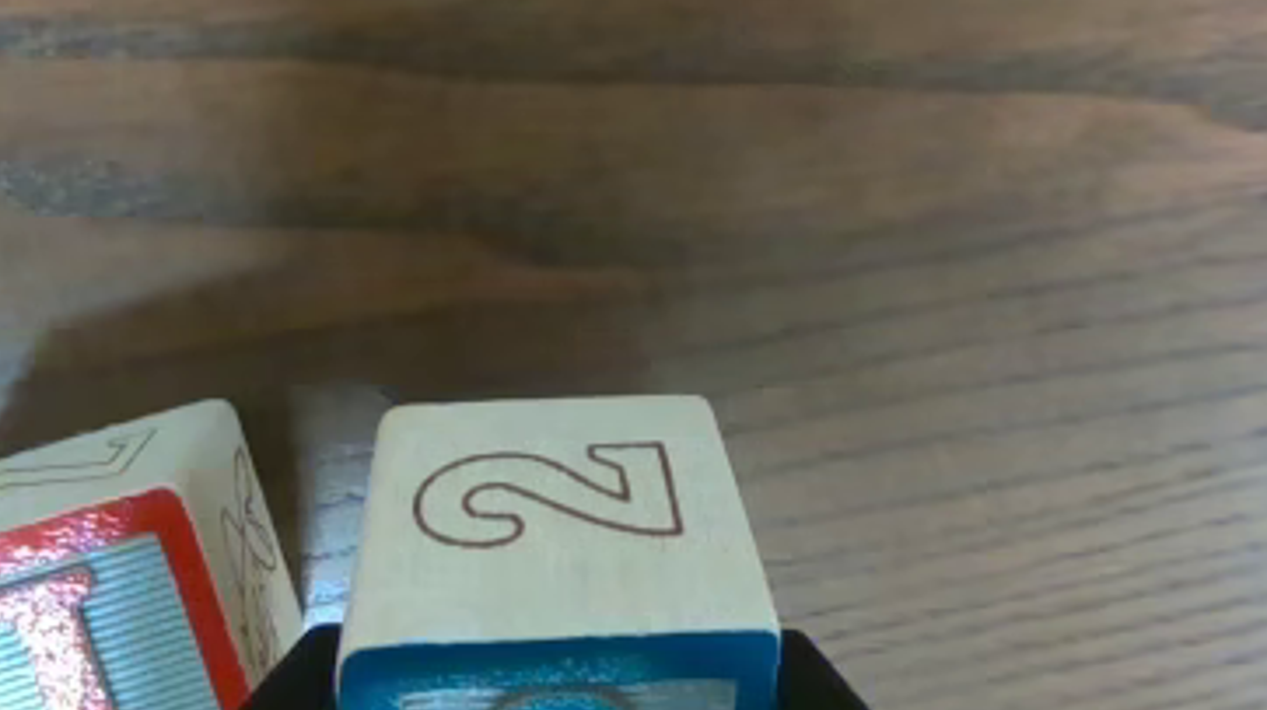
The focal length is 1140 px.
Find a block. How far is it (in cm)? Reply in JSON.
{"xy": [558, 655], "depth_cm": 7.3}
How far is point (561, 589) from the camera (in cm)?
7.7
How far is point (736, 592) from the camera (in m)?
0.077
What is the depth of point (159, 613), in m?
0.095
